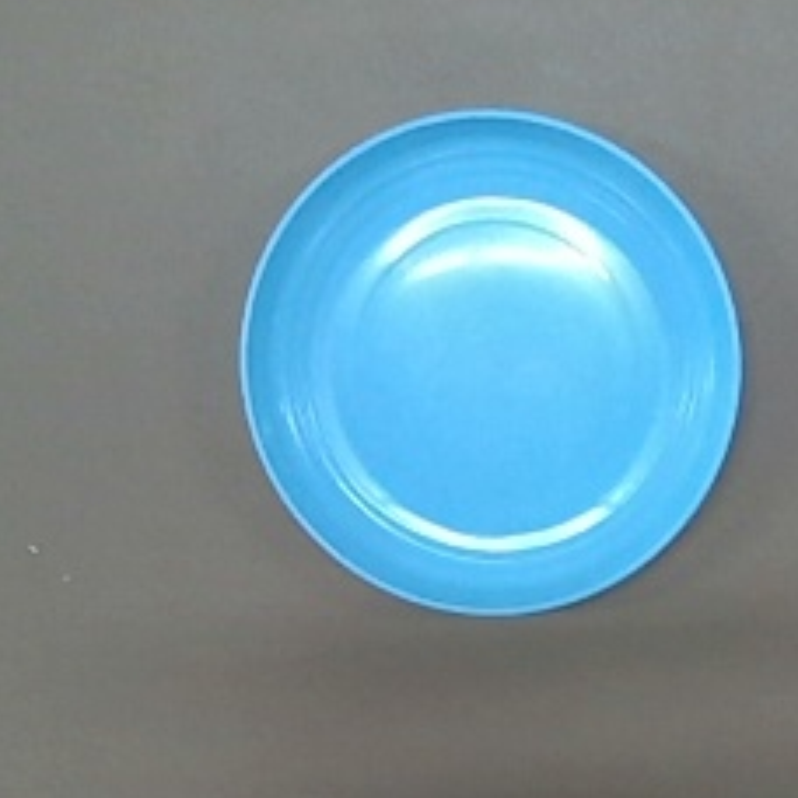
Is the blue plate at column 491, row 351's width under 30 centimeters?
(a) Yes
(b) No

a

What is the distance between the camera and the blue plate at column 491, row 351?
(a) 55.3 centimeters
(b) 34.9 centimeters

a

